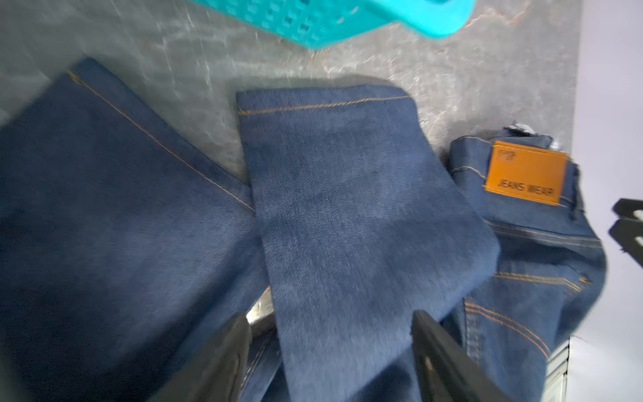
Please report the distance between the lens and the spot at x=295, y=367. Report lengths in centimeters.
12.8cm
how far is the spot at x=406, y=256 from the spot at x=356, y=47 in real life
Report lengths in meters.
0.177m
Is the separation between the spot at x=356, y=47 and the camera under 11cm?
nope
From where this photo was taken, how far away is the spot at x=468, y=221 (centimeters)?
18.2cm
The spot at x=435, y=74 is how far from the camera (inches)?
10.2in
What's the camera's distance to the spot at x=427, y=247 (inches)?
6.6in
